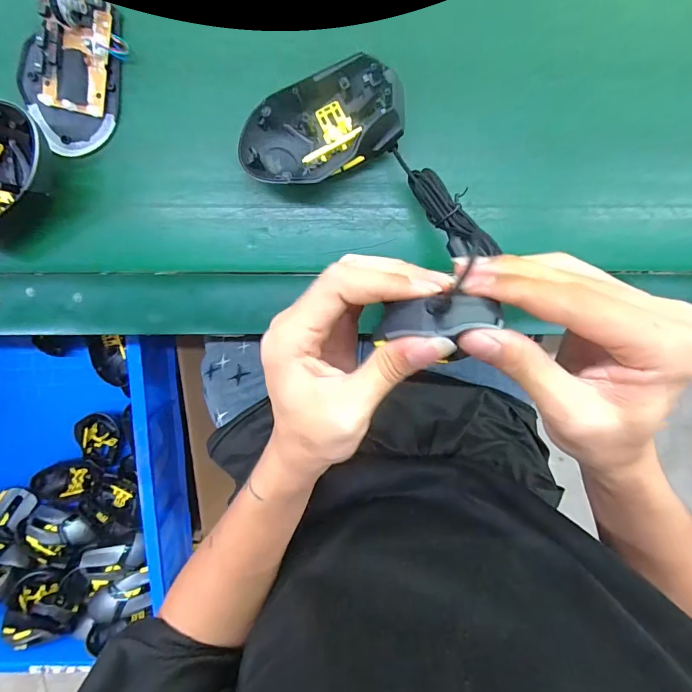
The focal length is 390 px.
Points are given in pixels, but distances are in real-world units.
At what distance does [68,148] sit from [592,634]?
17.94 inches

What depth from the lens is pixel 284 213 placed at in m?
0.315

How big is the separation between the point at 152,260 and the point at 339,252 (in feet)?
0.514

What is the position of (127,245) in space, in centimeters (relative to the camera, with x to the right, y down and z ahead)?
(-18.1, -8.4, 32.2)

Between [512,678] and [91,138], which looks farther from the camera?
[91,138]

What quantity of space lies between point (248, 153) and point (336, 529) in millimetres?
283

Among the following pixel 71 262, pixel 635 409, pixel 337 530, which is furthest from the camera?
pixel 71 262

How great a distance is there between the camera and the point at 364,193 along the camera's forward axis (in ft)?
1.016

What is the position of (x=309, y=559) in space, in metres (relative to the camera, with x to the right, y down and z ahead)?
(-0.026, 0.148, 0.269)

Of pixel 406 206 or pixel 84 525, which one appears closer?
pixel 406 206

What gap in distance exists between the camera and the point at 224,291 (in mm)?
329

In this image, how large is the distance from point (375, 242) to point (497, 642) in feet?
0.877

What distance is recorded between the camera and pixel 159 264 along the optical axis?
1.069ft

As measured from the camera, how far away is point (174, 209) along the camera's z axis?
12.36 inches

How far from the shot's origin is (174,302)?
0.329m

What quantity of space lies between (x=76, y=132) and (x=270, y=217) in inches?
6.16

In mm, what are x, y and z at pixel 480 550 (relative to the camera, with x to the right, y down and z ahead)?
(84, 128, 242)

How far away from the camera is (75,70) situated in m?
0.282

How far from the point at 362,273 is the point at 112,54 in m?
0.273

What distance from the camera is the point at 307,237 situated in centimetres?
31.8

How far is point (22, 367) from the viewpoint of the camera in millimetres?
658

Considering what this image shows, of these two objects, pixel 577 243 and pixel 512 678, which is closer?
pixel 512 678

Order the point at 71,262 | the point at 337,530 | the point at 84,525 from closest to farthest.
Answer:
the point at 337,530 → the point at 71,262 → the point at 84,525
